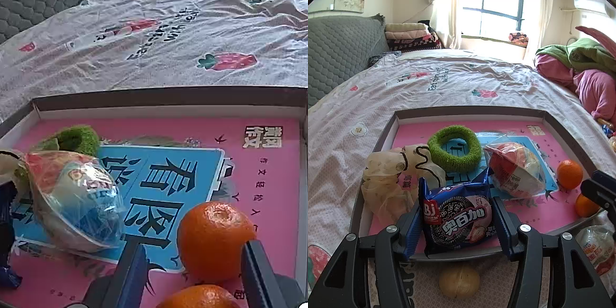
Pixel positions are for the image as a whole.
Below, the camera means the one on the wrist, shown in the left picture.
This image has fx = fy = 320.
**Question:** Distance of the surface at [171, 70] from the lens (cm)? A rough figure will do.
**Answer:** 41

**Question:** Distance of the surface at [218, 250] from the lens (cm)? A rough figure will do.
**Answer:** 14

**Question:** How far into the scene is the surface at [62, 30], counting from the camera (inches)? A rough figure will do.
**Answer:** 27

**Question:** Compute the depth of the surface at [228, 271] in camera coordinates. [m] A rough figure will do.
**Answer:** 0.14

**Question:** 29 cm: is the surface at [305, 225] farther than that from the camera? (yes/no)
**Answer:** No.

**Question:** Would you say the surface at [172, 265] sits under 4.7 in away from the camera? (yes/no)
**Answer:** No.

